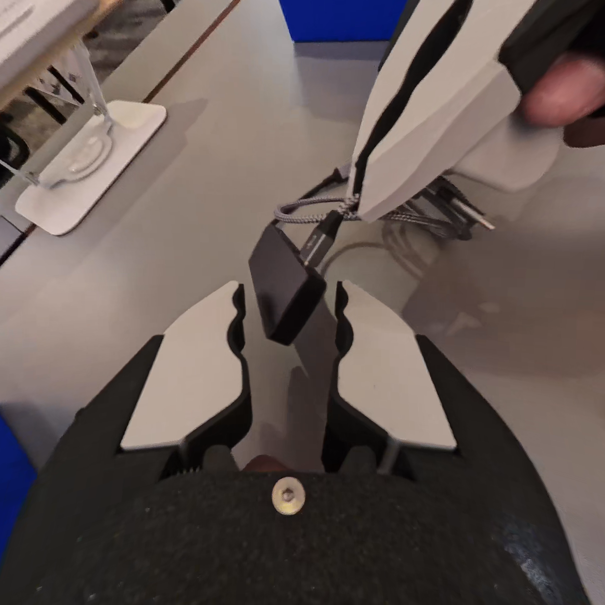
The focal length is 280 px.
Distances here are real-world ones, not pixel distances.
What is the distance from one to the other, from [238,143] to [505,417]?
335mm

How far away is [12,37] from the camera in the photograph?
21.8cm

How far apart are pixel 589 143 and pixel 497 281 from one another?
0.250 ft

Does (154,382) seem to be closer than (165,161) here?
Yes

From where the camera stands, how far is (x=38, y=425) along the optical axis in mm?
227

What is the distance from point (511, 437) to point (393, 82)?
119mm

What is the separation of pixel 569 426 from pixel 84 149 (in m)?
0.568

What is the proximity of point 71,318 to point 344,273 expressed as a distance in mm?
272

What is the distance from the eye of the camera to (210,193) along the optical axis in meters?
0.284

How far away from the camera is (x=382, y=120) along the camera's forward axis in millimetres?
105

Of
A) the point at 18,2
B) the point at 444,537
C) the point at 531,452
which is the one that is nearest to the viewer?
the point at 444,537

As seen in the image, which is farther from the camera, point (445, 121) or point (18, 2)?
point (18, 2)

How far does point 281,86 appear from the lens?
1.063 feet

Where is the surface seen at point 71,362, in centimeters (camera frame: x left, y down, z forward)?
(21.4, 5.5, 24.5)

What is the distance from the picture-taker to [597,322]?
0.509 feet

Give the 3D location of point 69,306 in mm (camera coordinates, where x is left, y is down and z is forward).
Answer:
(242, 4, 275)

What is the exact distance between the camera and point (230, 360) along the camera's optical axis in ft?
0.267

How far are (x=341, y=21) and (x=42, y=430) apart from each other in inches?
19.59

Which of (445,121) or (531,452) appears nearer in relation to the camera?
(445,121)

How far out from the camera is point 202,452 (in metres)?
0.064

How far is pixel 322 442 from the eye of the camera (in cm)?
16.6

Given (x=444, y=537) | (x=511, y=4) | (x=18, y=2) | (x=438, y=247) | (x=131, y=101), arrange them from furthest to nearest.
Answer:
(x=131, y=101) → (x=18, y=2) → (x=438, y=247) → (x=511, y=4) → (x=444, y=537)

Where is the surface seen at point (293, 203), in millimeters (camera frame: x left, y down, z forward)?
(6, -52, 145)
